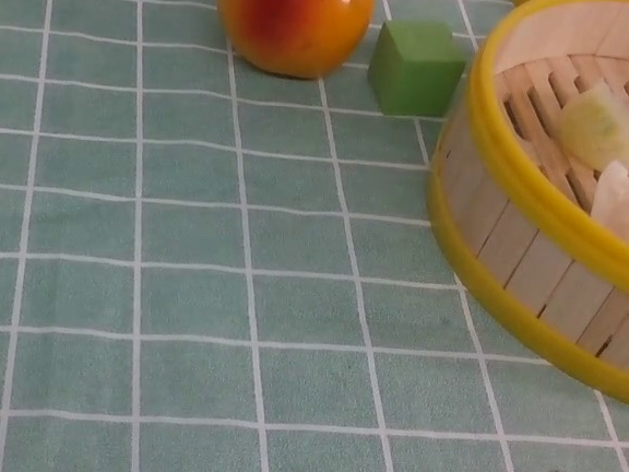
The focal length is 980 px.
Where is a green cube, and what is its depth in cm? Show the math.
Location: (419, 57)
Endpoints: (415, 114), (418, 19)
Apparent size = √((418 − 415)² + (114 − 19)²) = 95 px
True size ≈ 4.8 cm
Depth = focal length × true size / apparent size = 980 × 4.8 / 95 = 49.5 cm
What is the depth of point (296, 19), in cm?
48.0
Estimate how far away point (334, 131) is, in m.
0.497
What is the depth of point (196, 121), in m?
0.484
